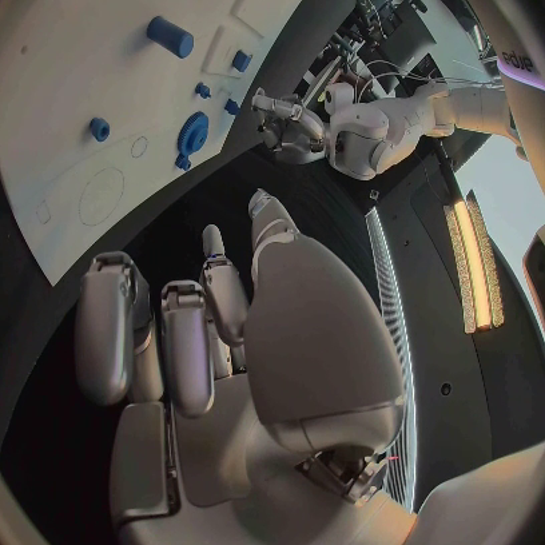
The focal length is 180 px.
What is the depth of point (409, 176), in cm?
194.9
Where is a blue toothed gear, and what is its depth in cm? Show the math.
Pixel: (193, 136)
Endpoints: (178, 166), (203, 114)
Size in pixels = √((203 − 178)² + (166 − 114)²) = 58 px
Actual size ≈ 7.6 cm
Distance from the camera = focal length × actual size ÷ size in pixels = 180 × 7.6 ÷ 58 = 23.6 cm
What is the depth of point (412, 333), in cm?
116.1
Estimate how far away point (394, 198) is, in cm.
209.1
